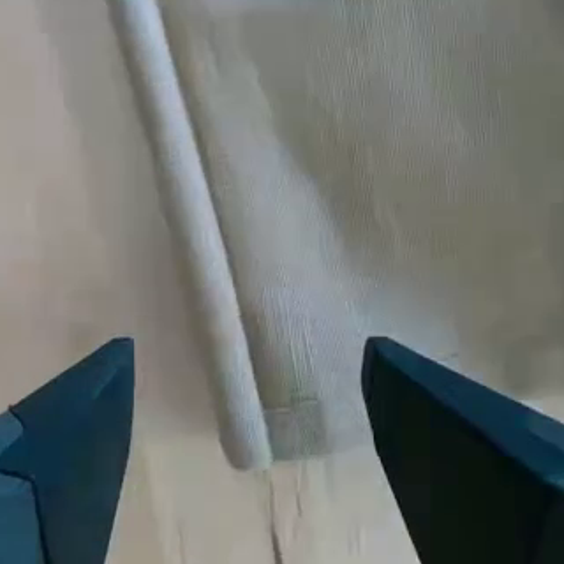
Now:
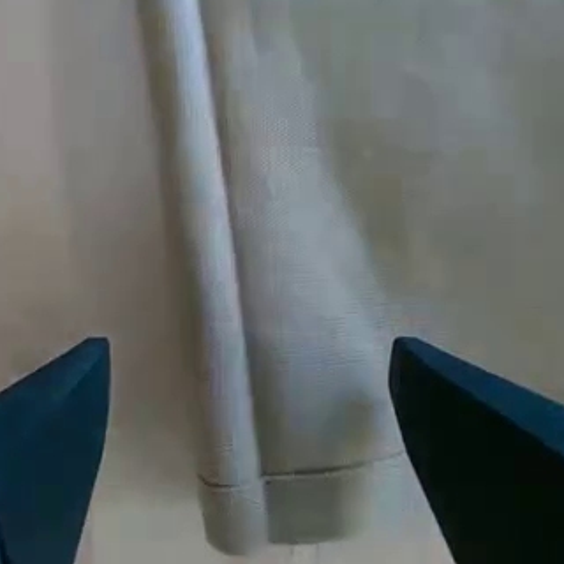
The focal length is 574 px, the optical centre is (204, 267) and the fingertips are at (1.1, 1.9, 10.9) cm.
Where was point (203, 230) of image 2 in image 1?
[198, 241]
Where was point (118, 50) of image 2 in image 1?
[116, 90]
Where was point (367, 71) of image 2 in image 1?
[311, 78]
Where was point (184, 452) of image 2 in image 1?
[203, 393]
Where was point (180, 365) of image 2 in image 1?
[192, 327]
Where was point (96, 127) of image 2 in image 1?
[109, 154]
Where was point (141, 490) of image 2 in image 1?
[175, 423]
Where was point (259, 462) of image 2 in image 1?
[259, 404]
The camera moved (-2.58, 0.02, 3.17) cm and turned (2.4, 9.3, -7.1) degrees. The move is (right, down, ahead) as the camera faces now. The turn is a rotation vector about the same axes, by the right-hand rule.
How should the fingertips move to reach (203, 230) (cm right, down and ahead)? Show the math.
In image 1: (198, 241)
Lens distortion: small
With the camera's turn undone = (198, 241) rotated by (-2.4, -9.3, 7.1) degrees = (106, 258)
Disparity in x = 106 - 203 = -97 px
Pixels from centre = 106 - 204 = -98 px
Depth = (focal length * move right - pixels from centre * move ahead) / disparity = (574 * (-2.58) - (-98) * 3.17) / (-97) = (-1480.92 - (-310.66)) / (-97) = -1170.26 / (-97) = 12.1 cm
Right of the camera = (x - centre x) * depth / focal length = (203 - 204) * 12.1 / 574 = 0.0 cm
Down from the camera = (y - centre y) * depth / focal length = (230 - 267) * 12.1 / 574 = -0.8 cm
From the fingertips = (right, down, depth) - fingertips = (0.0, -0.8, 12.1) - (1.1, 1.9, 10.9) = (-1.1, -2.7, 1.2) cm
Between the fingers? no
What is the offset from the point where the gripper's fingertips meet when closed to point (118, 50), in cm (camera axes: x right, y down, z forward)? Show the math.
In image 1: (116, 90)
Lens distortion: small
With the camera's turn undone = (116, 90) rotated by (-2.4, -9.3, 7.1) degrees = (41, 95)
Disparity in x = 41 - 118 = -77 px
Pixels from centre = 41 - 204 = -163 px
Depth = (focal length * move right - pixels from centre * move ahead) / disparity = (574 * (-2.58) - (-163) * 3.17) / (-77) = (-1480.92 - (-516.71)) / (-77) = -964.21 / (-77) = 12.5 cm
Right of the camera = (x - centre x) * depth / focal length = (118 - 204) * 12.5 / 574 = -1.9 cm
Down from the camera = (y - centre y) * depth / focal length = (50 - 267) * 12.5 / 574 = -4.7 cm
From the fingertips = (right, down, depth) - fingertips = (-1.9, -4.7, 12.5) - (1.1, 1.9, 10.9) = (-3.0, -6.6, 1.6) cm
Between the fingers? no
